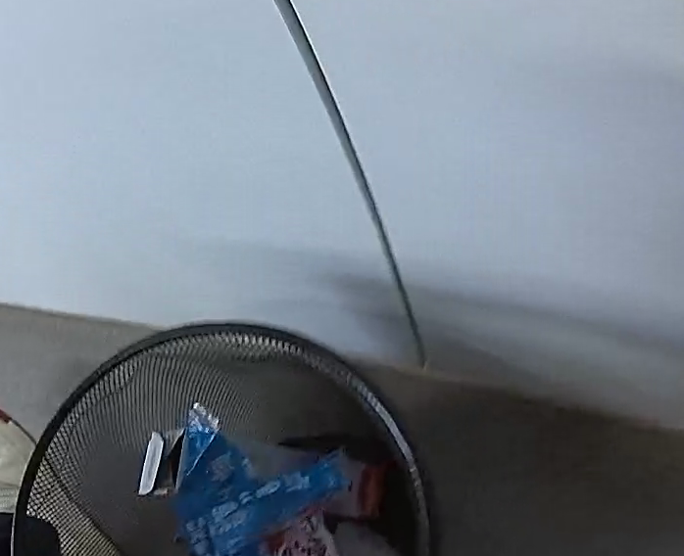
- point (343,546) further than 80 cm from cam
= No.
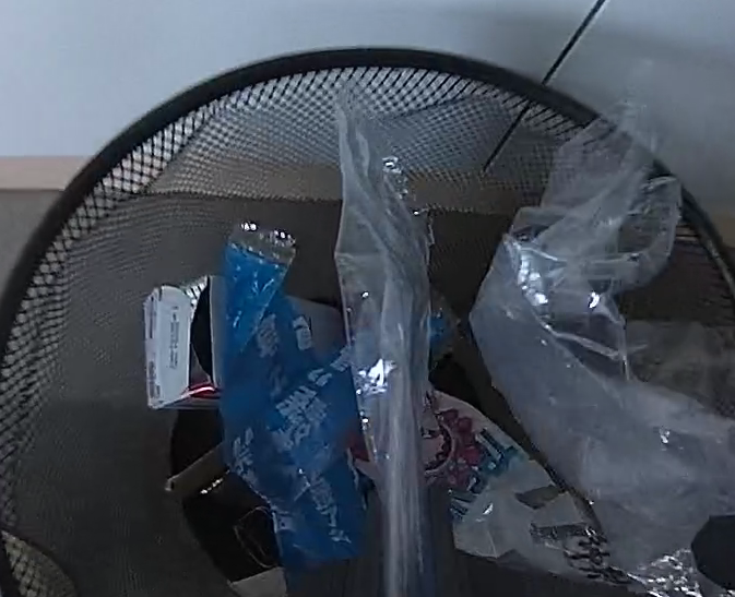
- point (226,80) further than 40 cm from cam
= No.
